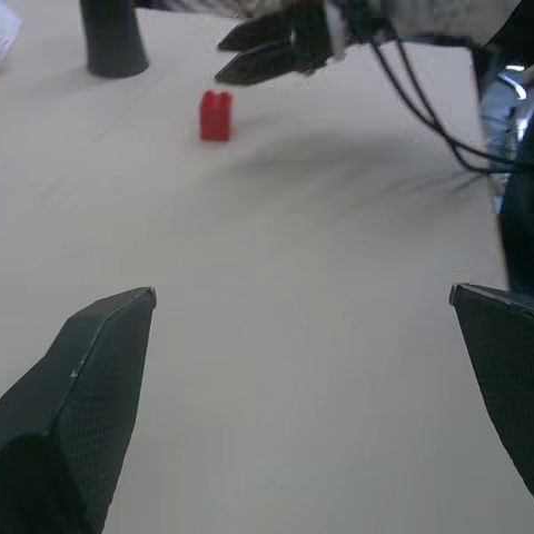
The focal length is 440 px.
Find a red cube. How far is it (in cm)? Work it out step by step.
Position in the image: (215, 115)
Opposite edges: (214, 142), (215, 91)
Span in the image = √((215 - 214)² + (142 - 91)²) = 51 px
Physical span ≈ 4.8 cm
Distance from the camera = focal length × physical span / span in the image = 440 × 4.8 / 51 = 41.4 cm
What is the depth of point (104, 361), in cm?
7.0
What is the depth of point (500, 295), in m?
0.087
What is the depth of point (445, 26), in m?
0.326
